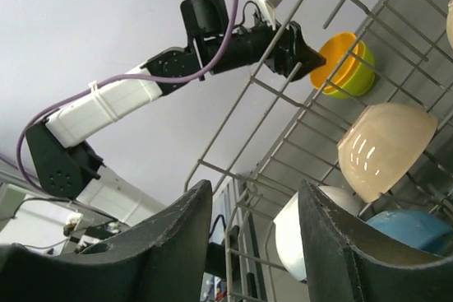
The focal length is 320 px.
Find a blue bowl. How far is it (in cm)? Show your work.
Position in the image: (417, 229)
Opposite edges: (382, 212), (447, 243)
Size in pixels = √((447 − 382)² + (243 − 212)²) = 72 px
Real size ≈ 5.5 cm
Depth = focal length × real size ÷ size in pixels = 320 × 5.5 ÷ 72 = 24.4 cm
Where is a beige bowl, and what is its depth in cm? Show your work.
Position in the image: (390, 135)
Opposite edges: (350, 184), (412, 107)
Size in pixels = √((412 − 350)² + (184 − 107)²) = 99 px
Real size ≈ 9.9 cm
Depth = focal length × real size ÷ size in pixels = 320 × 9.9 ÷ 99 = 32.0 cm
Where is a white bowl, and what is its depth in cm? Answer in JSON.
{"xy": [289, 246], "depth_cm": 35.4}
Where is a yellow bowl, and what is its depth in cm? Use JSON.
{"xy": [355, 75], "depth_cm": 53.1}
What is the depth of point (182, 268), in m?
0.09
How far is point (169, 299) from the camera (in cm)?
7.7
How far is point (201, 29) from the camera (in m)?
0.47
